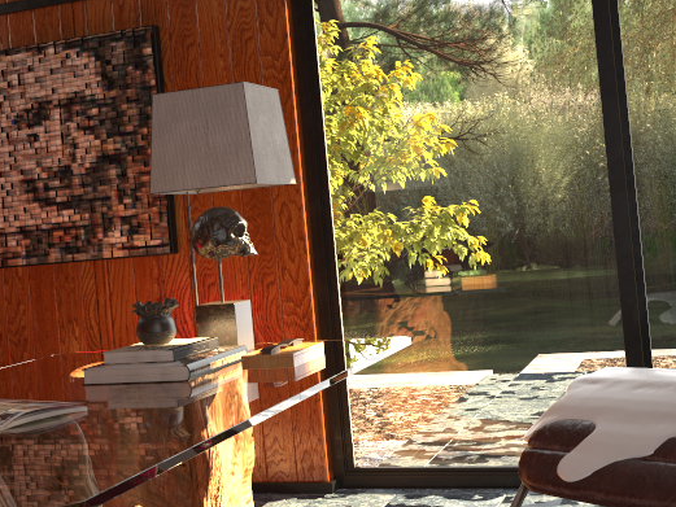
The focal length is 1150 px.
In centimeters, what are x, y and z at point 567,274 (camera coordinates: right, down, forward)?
(78, 7, 401)

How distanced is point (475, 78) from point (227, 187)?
1.14 metres

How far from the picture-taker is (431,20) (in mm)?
4099

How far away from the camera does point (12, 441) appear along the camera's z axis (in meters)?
2.00

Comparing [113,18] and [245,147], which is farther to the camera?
[113,18]

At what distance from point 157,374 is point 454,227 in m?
1.70

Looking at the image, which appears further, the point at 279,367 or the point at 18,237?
the point at 18,237

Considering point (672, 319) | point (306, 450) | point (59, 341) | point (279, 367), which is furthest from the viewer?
point (59, 341)

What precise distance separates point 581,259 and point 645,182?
0.33m

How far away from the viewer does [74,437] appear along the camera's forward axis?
1994 millimetres

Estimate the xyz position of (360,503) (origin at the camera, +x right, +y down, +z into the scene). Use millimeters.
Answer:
(72, 861, 4021)

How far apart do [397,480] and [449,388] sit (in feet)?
1.27

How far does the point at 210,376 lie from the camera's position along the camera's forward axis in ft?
8.87

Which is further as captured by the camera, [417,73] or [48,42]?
[48,42]

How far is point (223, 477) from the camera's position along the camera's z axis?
2917 mm

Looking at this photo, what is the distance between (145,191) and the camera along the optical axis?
4296mm

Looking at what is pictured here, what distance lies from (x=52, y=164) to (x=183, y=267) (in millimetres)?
667

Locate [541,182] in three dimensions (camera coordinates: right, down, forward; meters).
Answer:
(0.69, -0.25, 4.01)

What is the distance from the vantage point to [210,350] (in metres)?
2.91

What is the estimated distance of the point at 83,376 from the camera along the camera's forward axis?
114 inches

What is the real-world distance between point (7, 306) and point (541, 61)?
229cm

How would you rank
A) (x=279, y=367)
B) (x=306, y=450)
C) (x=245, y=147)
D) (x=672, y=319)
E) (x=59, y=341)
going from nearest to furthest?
(x=279, y=367) < (x=245, y=147) < (x=672, y=319) < (x=306, y=450) < (x=59, y=341)

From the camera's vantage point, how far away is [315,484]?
4.21 metres
